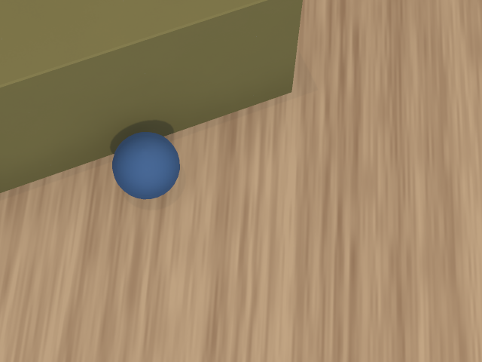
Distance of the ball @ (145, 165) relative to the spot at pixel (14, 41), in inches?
About 3.5 inches
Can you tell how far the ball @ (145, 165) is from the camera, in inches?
About 18.0 inches
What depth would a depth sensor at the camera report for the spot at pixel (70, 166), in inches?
About 19.3 inches
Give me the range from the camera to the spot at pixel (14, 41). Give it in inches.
About 16.2 inches
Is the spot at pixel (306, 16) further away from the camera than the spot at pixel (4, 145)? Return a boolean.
True
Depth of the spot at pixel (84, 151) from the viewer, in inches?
About 19.0 inches
